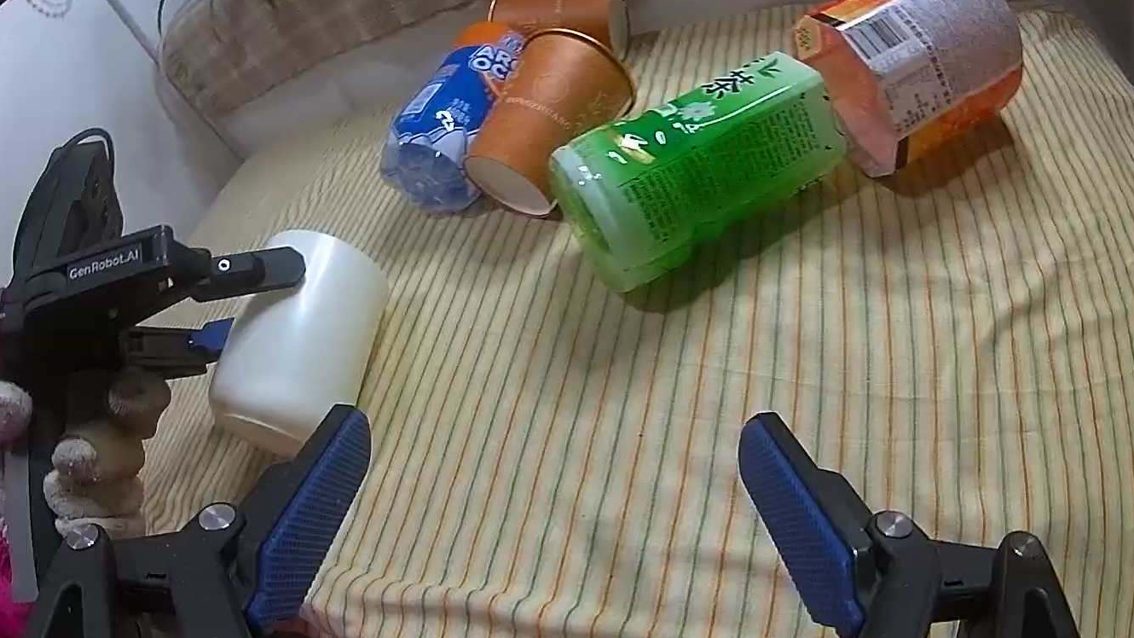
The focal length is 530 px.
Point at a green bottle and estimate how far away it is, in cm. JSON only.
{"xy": [646, 187], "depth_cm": 18.5}
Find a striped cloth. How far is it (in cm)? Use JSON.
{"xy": [997, 333], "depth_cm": 14.1}
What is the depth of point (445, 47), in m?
0.415
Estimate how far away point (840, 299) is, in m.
0.182
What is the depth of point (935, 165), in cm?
19.6
